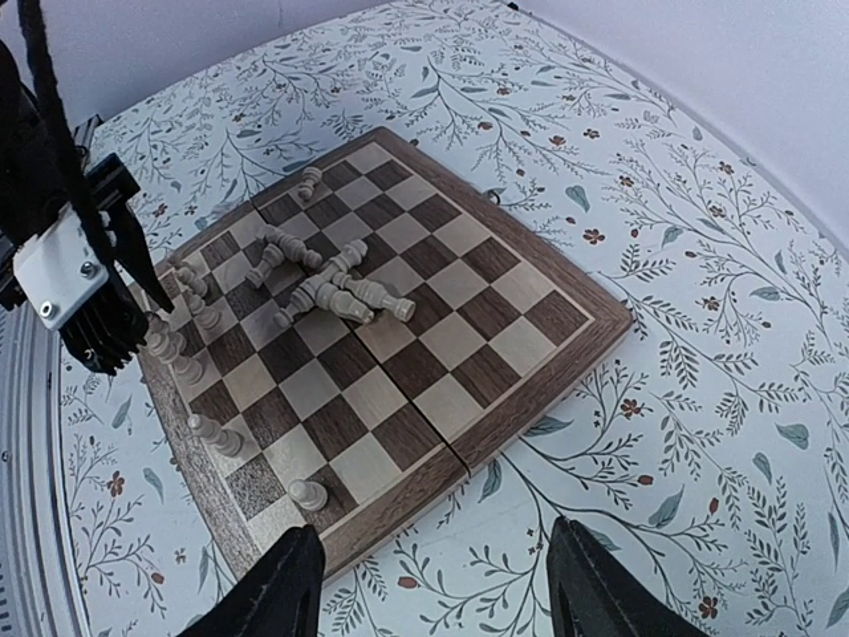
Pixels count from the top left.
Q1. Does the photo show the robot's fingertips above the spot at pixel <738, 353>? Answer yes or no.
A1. No

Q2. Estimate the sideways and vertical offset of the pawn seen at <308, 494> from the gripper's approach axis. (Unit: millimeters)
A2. left: 62, down: 87

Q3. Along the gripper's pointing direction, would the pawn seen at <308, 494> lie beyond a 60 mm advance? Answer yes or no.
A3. Yes

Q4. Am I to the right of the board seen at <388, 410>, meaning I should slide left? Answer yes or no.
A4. Yes

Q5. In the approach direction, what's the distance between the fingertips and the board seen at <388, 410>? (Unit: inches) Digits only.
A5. 5.7

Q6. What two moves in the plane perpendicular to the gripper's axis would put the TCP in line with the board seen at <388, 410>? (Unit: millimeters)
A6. left: 23, down: 69

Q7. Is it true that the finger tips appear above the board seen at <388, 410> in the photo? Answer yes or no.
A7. No

